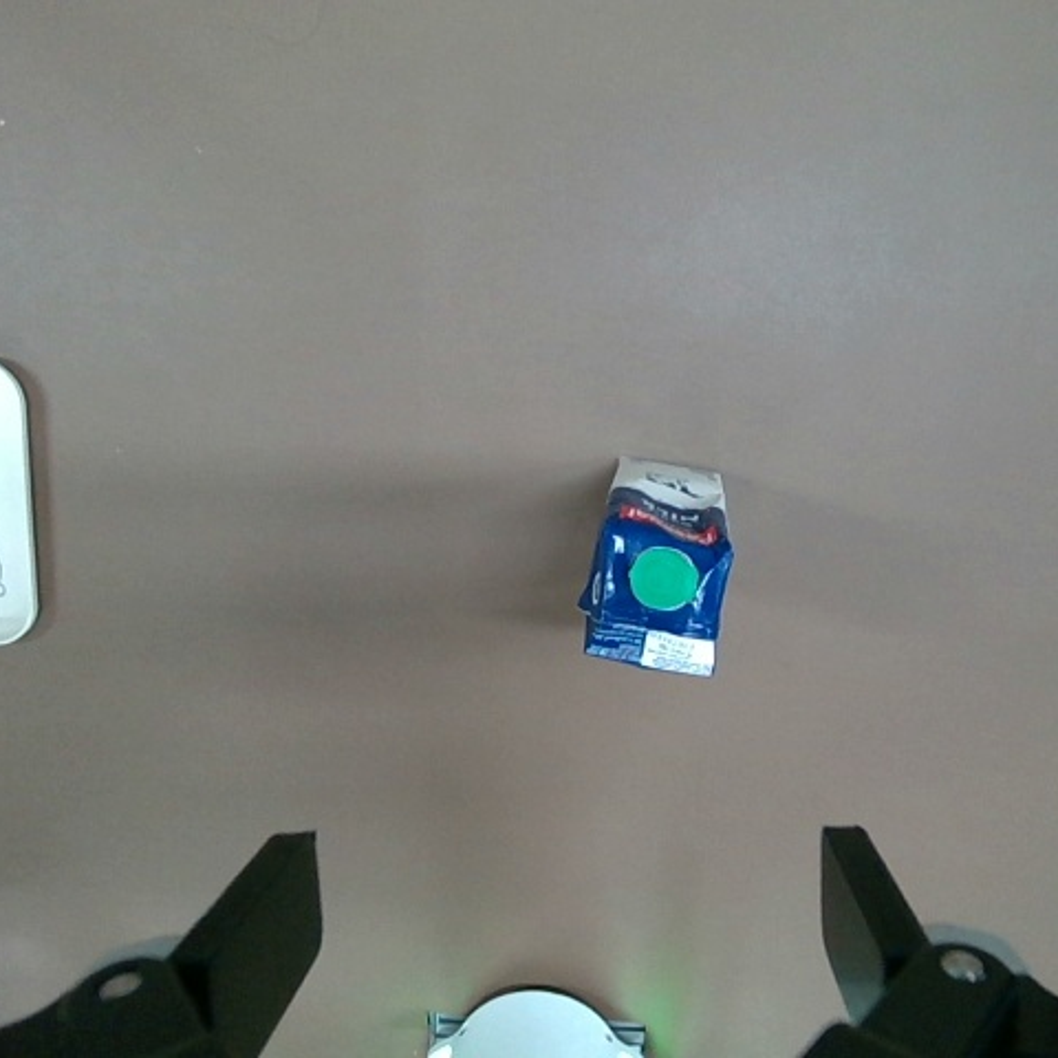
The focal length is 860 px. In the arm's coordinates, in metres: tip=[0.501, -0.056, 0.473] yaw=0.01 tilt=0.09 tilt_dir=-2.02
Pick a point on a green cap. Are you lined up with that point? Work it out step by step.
Green cap: at (662, 574)
Going straight down, the gripper lands at: (622, 537)
Error right in the picture ≈ 0.021 m
Error up in the picture ≈ -0.016 m
Picture right, in the arm's axes = (cos(yaw), sin(yaw)) = (cos(0.01), sin(0.01)) = (1.000, 0.010)
Picture up, in the arm's axes = (-sin(yaw), cos(yaw)) = (-0.010, 1.000)
Move = error right × picture right + error up × picture up = 0.021 × (1.000, 0.010) + (-0.016) × (-0.010, 1.000) = (0.021, -0.016) m
New position = tip + move = (0.501, -0.056) + (0.021, -0.016) = (0.522, -0.072) m
Distance to move = √(0.021² + (-0.016)²) = 0.026 m
Lined up (within 0.02 m)? 0.026 ≥ 0.02, so no
